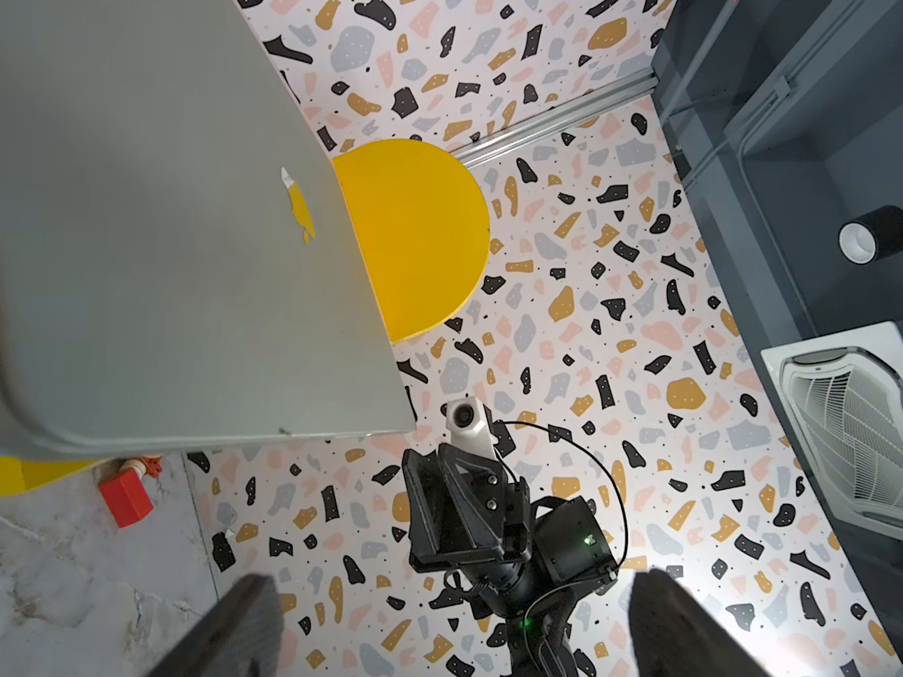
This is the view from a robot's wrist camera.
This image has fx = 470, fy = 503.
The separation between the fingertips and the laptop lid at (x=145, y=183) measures 10.6 cm.
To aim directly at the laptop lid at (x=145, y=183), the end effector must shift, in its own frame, up.
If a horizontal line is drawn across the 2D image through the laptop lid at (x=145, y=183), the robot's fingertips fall below it.
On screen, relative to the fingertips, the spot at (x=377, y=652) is lower.
